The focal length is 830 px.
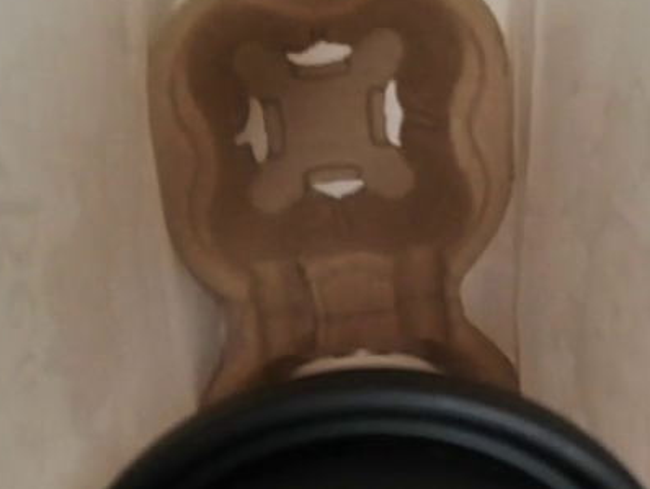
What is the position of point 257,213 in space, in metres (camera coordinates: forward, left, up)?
(0.221, 0.018, 0.008)

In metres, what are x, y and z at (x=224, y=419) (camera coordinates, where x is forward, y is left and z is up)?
(0.087, 0.011, -0.018)

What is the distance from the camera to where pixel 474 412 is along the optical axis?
0.086 m

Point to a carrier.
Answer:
(329, 179)

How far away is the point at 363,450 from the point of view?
0.084m

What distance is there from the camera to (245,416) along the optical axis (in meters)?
0.086

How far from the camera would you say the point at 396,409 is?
0.086 m

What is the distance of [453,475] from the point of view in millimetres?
81

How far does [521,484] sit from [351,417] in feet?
0.063

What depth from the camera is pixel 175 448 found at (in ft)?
0.285

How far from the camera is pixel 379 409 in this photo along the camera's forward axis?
0.086 m

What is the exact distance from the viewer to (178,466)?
8.6 centimetres
